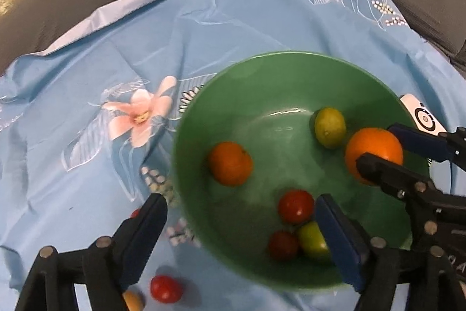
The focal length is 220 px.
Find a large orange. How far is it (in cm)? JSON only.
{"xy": [229, 161], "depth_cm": 19.3}
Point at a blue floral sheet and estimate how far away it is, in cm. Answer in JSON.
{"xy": [63, 146], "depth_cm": 23.2}
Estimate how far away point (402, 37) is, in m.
0.346
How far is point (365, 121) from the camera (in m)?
0.210
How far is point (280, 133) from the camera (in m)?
0.238
